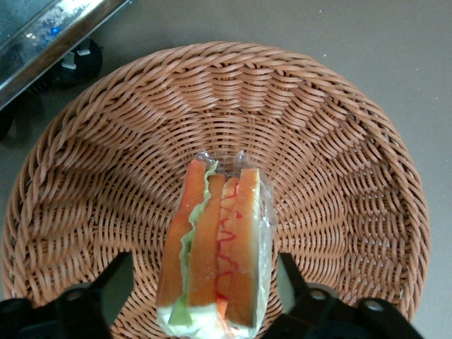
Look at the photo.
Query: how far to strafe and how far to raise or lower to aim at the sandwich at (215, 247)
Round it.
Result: 1 cm right and 2 cm up to line up with the sandwich at (215, 247).
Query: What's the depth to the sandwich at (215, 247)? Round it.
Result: It's roughly 13 cm from the lens.
